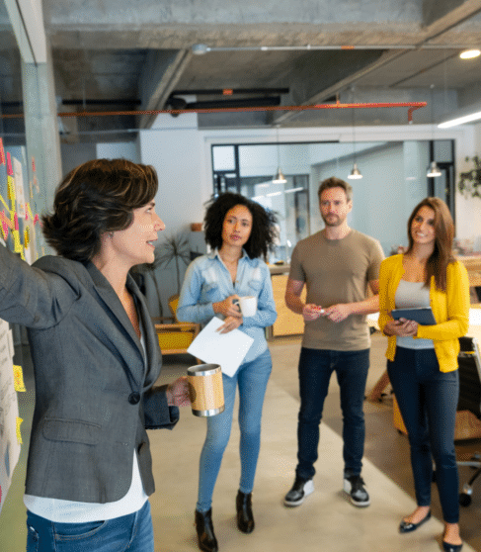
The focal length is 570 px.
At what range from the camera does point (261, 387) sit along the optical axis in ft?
9.07

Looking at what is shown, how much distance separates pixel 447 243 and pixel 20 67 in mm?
2179

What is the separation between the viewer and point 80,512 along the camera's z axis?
3.72 feet

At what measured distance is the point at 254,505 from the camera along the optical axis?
3199 millimetres

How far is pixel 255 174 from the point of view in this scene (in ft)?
33.8

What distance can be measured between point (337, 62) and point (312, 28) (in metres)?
2.87

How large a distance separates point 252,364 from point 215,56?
6.00m

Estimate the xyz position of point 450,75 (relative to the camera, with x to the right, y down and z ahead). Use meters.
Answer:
(3.47, -3.30, 9.65)

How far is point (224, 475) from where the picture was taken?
11.9 ft

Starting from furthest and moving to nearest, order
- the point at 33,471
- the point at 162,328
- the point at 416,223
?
the point at 162,328, the point at 416,223, the point at 33,471

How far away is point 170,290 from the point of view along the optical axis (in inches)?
386

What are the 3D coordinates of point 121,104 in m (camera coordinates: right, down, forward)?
(-1.88, -2.70, 9.00)

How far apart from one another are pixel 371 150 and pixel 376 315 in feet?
21.0

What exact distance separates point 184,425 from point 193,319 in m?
2.30

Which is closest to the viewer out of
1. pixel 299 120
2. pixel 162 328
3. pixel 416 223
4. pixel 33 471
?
pixel 33 471

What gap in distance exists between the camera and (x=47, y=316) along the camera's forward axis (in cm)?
105

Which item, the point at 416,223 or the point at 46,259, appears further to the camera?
the point at 416,223

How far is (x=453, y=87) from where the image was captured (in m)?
10.7

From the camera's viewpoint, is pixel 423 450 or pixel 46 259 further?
pixel 423 450

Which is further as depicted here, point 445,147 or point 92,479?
point 445,147

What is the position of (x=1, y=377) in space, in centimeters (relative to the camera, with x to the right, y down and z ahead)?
(-55, 23, 127)

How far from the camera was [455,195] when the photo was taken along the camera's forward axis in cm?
1109

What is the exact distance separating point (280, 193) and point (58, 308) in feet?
31.0
